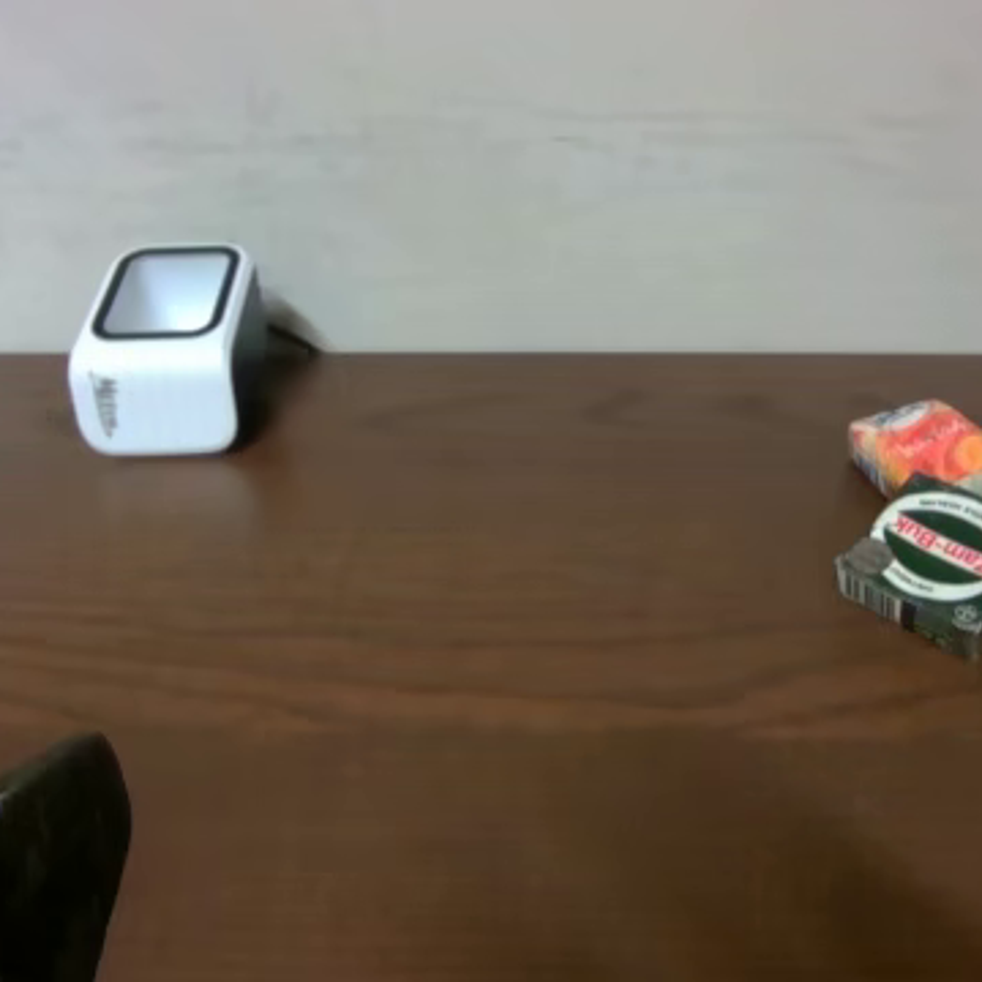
Which is closer, the green Zam-Buk box seen at (942, 568) or the snack bag seen at (917, 437), to the gripper fingertips? the green Zam-Buk box
